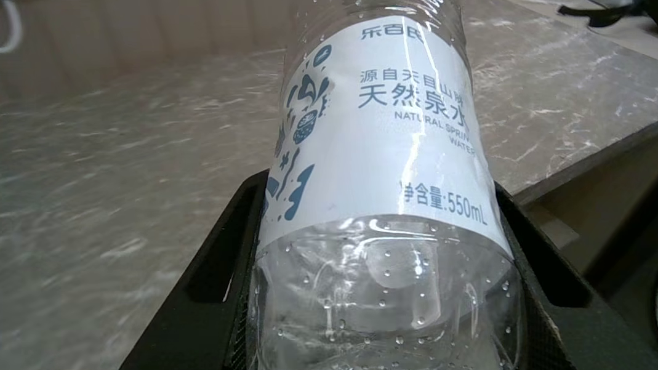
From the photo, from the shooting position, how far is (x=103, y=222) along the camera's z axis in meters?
0.394

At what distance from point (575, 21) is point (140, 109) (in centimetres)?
82.1

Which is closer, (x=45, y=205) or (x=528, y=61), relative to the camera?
(x=45, y=205)

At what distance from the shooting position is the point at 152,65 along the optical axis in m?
0.633

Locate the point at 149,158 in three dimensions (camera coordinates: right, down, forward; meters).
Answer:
(-0.208, -0.030, 0.470)

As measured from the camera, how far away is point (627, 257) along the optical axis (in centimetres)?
84.2

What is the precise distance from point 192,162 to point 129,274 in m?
0.159

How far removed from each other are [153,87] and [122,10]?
108 mm

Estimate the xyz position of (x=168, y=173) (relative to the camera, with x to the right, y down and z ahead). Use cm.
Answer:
(-17.8, -1.2, 44.9)

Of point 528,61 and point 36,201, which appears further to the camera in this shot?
point 528,61

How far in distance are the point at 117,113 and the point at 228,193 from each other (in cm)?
23.3

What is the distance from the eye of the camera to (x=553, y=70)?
643mm

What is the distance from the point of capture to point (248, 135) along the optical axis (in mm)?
508

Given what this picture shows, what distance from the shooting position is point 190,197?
1.386ft

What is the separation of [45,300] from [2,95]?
0.372 meters

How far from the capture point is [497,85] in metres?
0.605

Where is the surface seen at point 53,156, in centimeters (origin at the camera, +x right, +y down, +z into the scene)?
(-32.0, -3.3, 47.1)

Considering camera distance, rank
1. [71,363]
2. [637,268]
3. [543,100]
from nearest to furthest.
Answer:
1. [71,363]
2. [543,100]
3. [637,268]

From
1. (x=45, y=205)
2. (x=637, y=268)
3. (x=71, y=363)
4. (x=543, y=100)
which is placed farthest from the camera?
(x=637, y=268)

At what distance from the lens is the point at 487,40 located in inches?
28.59

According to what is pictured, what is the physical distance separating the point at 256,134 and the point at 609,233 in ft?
2.606

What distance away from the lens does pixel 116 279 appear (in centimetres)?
34.5
